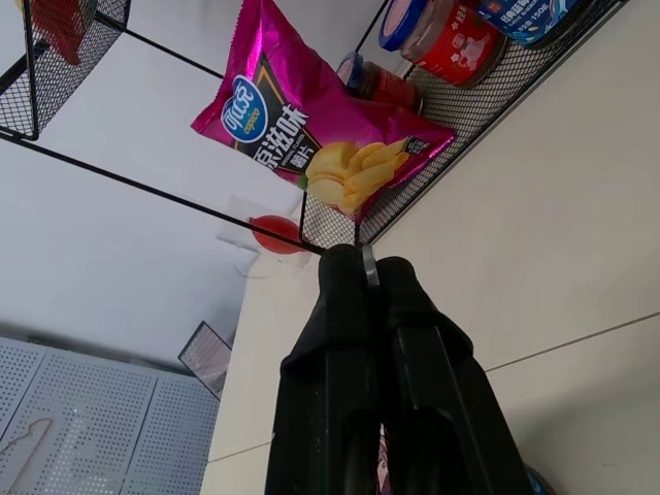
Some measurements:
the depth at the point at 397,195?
36.7 cm

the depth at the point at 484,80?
30.9 cm

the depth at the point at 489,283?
23.6 cm

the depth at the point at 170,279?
98.8 cm

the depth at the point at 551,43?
24.0 cm

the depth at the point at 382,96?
36.7 cm

